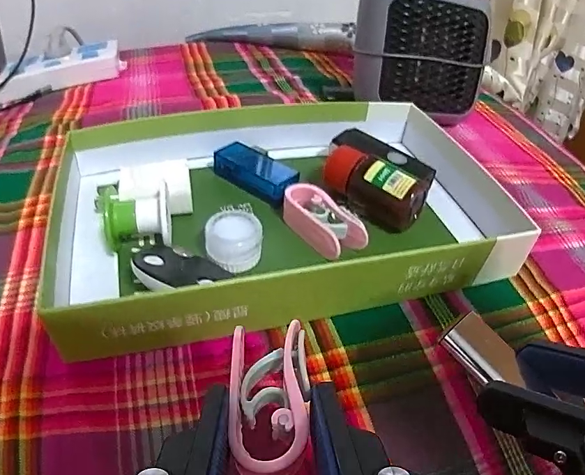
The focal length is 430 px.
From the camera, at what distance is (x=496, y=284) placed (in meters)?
0.217

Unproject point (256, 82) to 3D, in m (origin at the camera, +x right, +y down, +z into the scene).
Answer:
(-0.033, -0.152, 0.400)

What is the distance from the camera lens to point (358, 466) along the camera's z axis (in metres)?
0.080

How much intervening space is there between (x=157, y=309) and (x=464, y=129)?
331 millimetres

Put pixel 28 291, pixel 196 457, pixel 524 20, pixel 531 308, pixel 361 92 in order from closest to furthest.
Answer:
pixel 196 457, pixel 28 291, pixel 531 308, pixel 361 92, pixel 524 20

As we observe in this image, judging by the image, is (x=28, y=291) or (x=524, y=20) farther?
(x=524, y=20)

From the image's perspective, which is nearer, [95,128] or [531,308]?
[531,308]

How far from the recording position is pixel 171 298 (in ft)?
0.490

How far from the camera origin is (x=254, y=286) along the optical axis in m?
0.159

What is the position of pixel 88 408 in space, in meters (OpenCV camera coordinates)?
(-0.079, 0.065, 0.143)

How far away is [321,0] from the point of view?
63.4 centimetres

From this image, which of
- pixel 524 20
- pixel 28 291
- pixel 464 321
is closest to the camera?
pixel 464 321

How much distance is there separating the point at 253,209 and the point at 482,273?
0.424ft

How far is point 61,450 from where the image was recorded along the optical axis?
0.128 m

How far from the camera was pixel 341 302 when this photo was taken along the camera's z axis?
184 millimetres

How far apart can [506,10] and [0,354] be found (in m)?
0.796

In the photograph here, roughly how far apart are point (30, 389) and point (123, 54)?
0.437 meters

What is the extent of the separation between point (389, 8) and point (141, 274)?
0.855ft

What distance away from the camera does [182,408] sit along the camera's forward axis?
0.490 ft

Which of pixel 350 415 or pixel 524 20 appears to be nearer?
pixel 350 415

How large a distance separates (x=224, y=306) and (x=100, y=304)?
4.7cm

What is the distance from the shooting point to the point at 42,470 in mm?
120

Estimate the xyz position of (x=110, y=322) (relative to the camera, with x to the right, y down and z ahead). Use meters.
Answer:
(-0.068, 0.031, 0.147)
